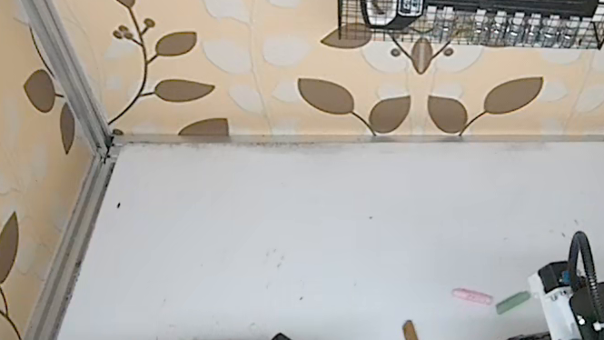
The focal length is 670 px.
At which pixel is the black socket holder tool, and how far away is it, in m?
(489, 3), 0.855 m
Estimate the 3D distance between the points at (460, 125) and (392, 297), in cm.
39.1
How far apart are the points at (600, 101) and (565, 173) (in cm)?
14.3
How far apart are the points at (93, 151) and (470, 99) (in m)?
0.708
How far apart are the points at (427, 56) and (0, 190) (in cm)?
68.5
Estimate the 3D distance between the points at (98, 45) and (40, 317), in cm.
45.2
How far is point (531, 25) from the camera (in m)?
0.884
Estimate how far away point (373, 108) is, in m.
1.208
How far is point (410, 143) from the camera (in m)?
1.242
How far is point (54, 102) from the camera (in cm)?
112.4
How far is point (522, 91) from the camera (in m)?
1.178
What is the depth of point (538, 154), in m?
1.214
